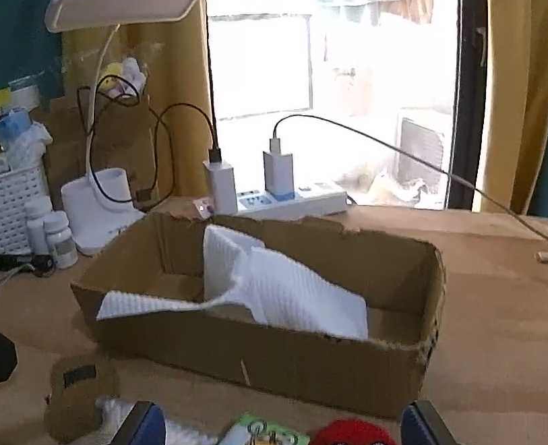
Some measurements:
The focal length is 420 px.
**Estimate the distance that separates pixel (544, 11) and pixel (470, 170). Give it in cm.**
Best guess: 60.6 centimeters.

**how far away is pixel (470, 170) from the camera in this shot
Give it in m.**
Looks like 1.261 meters.

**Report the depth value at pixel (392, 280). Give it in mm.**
324 millimeters.

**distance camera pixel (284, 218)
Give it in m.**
About 0.513 meters.

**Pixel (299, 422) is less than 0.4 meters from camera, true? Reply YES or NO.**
YES

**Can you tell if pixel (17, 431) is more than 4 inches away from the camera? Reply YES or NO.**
YES

